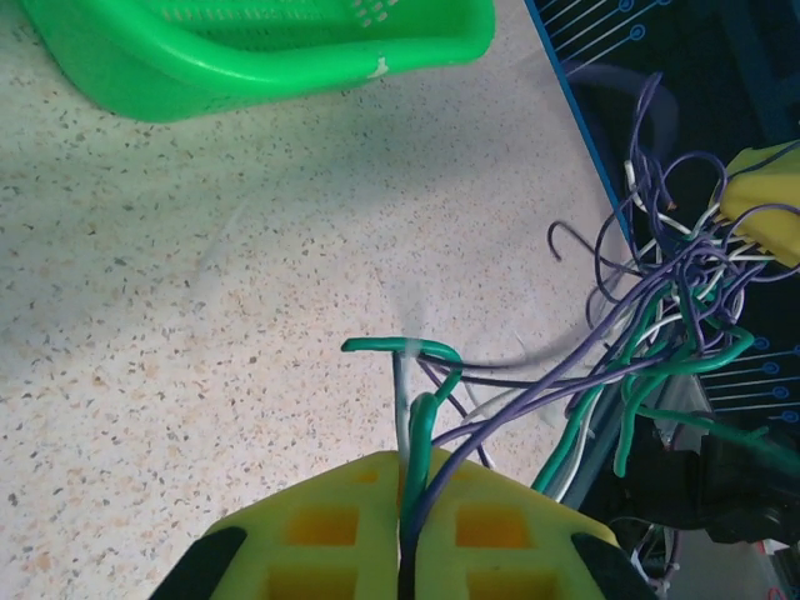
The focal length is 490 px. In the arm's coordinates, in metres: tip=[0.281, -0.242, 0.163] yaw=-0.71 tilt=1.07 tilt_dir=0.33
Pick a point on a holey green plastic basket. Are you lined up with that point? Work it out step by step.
Holey green plastic basket: at (151, 59)
Spot straight below the gripper: (156, 484)
Gap right in the picture ~ -0.052 m
Gap up in the picture ~ 0.117 m
Picture right, in the arm's axes = (cos(yaw), sin(yaw)) = (cos(-0.71), sin(-0.71)) = (0.758, -0.652)
Picture up, in the arm's axes = (-sin(yaw), cos(yaw)) = (0.652, 0.758)
Move = gap right * picture right + gap up * picture up = -0.052 * (0.758, -0.652) + 0.117 * (0.652, 0.758) = (0.037, 0.123) m
New position = tip + move = (0.281, -0.242) + (0.037, 0.123) = (0.318, -0.119) m
Distance to move = sqrt(0.037**2 + 0.123**2) = 0.128 m
Lined up (within 0.02 m)? 0.128 >= 0.02, so no
